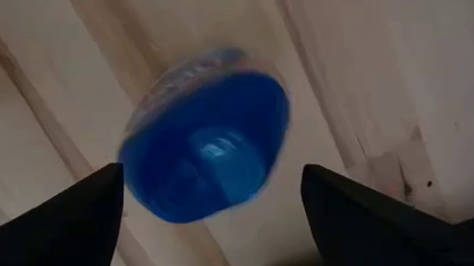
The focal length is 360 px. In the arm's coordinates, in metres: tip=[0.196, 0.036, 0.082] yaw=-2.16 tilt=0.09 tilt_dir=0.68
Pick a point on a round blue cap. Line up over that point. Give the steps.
Round blue cap: pixel (208, 148)
Going straight down, the gripper lands at: (221, 175)
Offset right in the picture ≈ -0.005 m
Offset up in the picture ≈ 0.009 m
Picture right, in the arm's axes = (cos(yaw), sin(yaw)) = (cos(-2.16), sin(-2.16)) = (-0.556, -0.831)
Picture up, in the arm's axes = (-sin(yaw), cos(yaw)) = (0.831, -0.556)
Move = offset right · picture right + offset up · picture up = -0.005 · (-0.556, -0.831) + 0.009 · (0.831, -0.556) = (0.010, -0.001) m
Goal = tip + move = (0.196, 0.036) + (0.010, -0.001) = (0.206, 0.035) m
Length of the move = √(0.010² + (-0.001)²) = 0.010 m
Lined up to begin with (within 0.02 m)? 0.010 < 0.02, so yes
